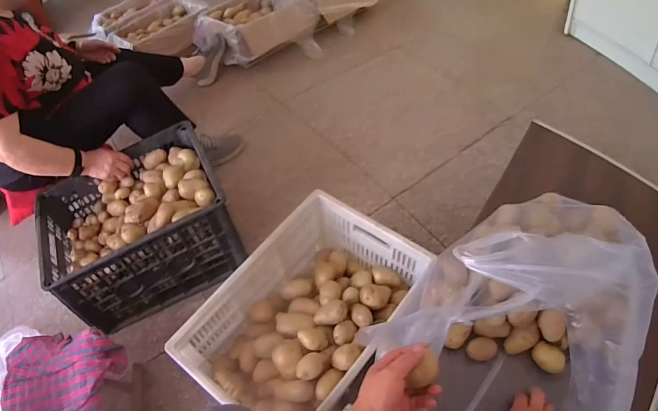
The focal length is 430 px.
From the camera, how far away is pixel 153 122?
3.704ft

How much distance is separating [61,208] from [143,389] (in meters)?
0.579

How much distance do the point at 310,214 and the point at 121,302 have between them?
0.544 m

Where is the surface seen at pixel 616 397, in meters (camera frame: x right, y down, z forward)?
(0.486, 0.296, 0.538)

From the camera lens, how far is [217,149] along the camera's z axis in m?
1.425

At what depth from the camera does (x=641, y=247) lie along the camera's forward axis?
0.602m

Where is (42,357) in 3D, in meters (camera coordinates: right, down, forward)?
(-0.638, 0.331, 0.758)

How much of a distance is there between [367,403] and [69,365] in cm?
65.3

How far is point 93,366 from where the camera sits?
0.734m

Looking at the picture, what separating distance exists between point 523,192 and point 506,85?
88.3cm

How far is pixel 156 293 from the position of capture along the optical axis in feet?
3.455

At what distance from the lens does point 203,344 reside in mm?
843

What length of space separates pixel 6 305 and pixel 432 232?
139.7 centimetres

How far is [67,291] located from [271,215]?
2.122ft

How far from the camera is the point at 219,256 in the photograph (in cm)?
107.0

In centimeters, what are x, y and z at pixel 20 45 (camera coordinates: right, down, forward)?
(-71.6, -40.7, 77.6)

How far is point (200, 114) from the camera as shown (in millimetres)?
1617

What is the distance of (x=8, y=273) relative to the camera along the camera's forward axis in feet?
3.915
